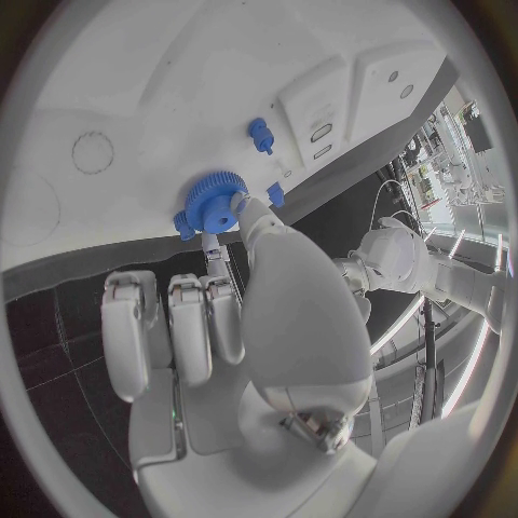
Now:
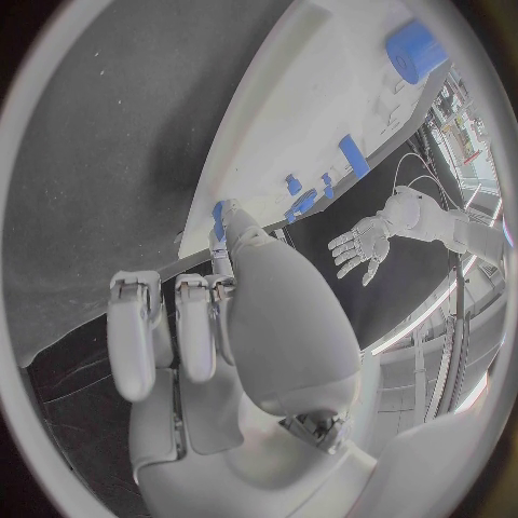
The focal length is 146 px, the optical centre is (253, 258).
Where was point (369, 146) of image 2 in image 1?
[363, 120]
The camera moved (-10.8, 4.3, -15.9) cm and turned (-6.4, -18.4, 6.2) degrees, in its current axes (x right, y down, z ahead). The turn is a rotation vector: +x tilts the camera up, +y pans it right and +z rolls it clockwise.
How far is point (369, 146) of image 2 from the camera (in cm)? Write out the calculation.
In image 1: (363, 120)
Lens distortion: too large to triangulate
Depth ~ 20.8 cm
